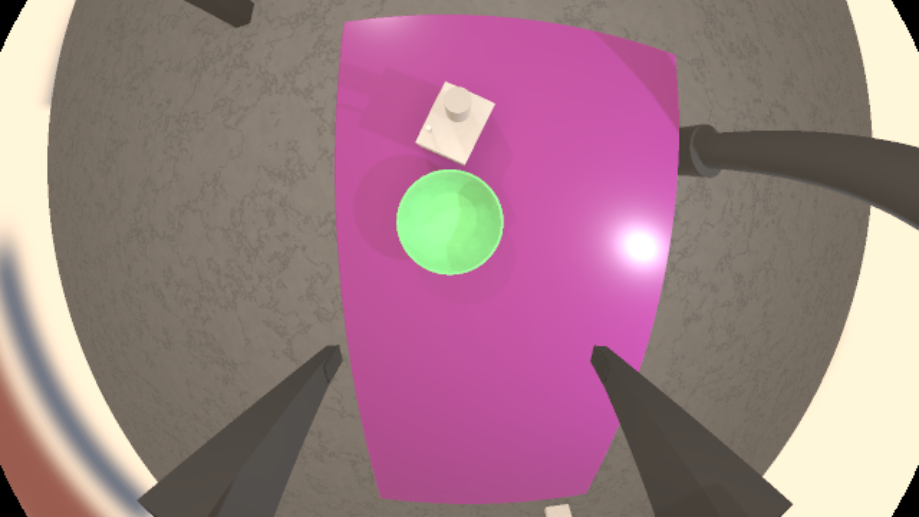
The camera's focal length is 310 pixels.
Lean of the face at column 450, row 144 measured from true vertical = 90°
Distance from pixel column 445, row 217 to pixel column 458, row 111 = 16.4 cm
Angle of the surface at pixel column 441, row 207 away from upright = 89°
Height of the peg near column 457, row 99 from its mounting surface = 5.5 cm
